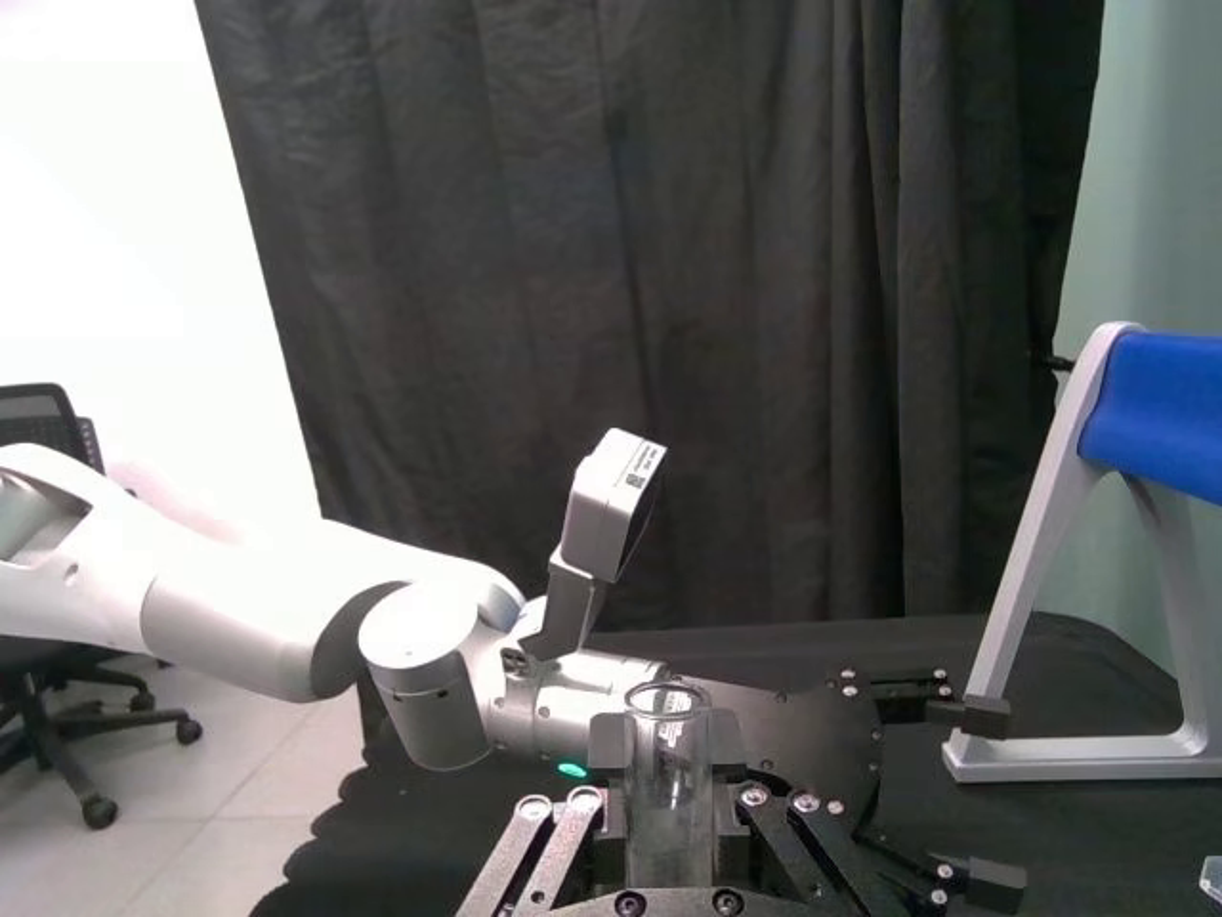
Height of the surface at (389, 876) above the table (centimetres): 0.0
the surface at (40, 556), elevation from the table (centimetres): 19.9
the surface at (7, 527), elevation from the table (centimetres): 21.4
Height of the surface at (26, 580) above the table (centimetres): 18.8
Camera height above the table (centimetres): 31.4
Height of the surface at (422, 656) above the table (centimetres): 16.0
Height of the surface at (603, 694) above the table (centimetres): 14.1
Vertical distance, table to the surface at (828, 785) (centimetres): 11.8
